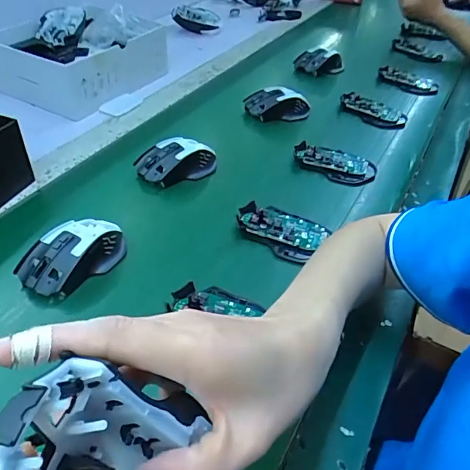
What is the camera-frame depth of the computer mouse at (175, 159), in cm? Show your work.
Opposite edges: (136, 171), (215, 153)
Real size across the line of sight ~ 10.8 cm
Size in pixels = sqrt((215 - 136)**2 + (171 - 153)**2) = 81 px
Focal length ~ 440 px
Depth = focal length * real size / size in pixels = 440 * 10.8 / 81 = 58.7 cm
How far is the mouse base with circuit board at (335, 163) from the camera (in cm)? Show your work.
Opposite edges: (294, 152), (375, 177)
Real size across the line of sight ~ 12.0 cm
Size in pixels = sqrt((375 - 294)**2 + (177 - 152)**2) = 85 px
Depth = focal length * real size / size in pixels = 440 * 12.0 / 85 = 62.1 cm
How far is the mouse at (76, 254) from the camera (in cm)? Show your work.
Opposite edges: (22, 286), (119, 227)
Real size across the line of sight ~ 11.7 cm
Size in pixels = sqrt((119 - 22)**2 + (286 - 227)**2) = 114 px
Depth = focal length * real size / size in pixels = 440 * 11.7 / 114 = 45.2 cm
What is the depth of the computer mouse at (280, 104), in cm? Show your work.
Opposite edges: (243, 106), (310, 105)
Real size across the line of sight ~ 10.9 cm
Size in pixels = sqrt((310 - 243)**2 + (106 - 105)**2) = 67 px
Depth = focal length * real size / size in pixels = 440 * 10.9 / 67 = 71.6 cm
